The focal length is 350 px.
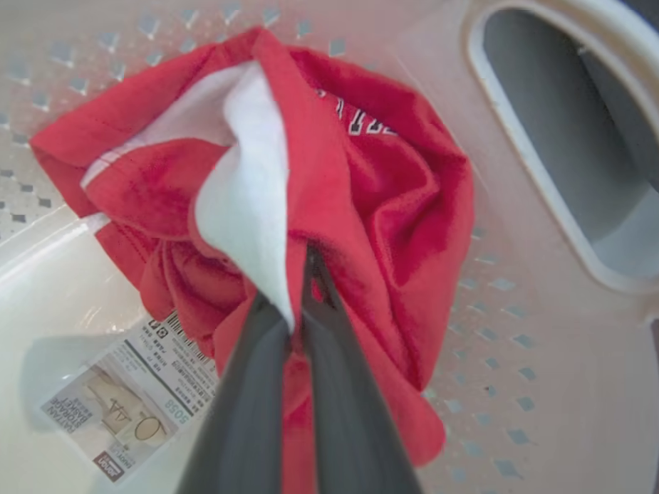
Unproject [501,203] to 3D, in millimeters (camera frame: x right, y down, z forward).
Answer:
(57, -15, 118)

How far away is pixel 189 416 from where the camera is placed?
189mm

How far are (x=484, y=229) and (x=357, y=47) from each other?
0.077 meters

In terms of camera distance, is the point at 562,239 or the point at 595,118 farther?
the point at 595,118

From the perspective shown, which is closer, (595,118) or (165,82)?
(165,82)

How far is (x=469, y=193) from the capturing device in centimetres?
11.5

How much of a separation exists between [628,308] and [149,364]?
20.7 cm

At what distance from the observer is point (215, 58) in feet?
0.382

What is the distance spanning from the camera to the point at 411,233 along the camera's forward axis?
0.116 metres

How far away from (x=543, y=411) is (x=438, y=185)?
0.094 meters

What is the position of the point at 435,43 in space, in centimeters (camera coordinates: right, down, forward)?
(3.0, -5.8, 9.7)

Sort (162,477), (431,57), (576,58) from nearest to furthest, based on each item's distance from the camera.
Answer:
(431,57) < (162,477) < (576,58)

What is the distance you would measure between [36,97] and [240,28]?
0.070 m

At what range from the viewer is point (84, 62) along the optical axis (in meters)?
0.099

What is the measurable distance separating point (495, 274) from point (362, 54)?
0.305 feet

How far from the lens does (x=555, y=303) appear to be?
0.410 ft

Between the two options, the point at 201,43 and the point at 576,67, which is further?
the point at 576,67

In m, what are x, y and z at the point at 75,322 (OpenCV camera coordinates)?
(-0.131, 0.039, 0.170)

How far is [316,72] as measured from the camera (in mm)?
118

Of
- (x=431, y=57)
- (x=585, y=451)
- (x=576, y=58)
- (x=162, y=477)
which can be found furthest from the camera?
(x=576, y=58)

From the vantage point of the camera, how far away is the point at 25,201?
5.58 inches

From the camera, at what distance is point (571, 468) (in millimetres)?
123
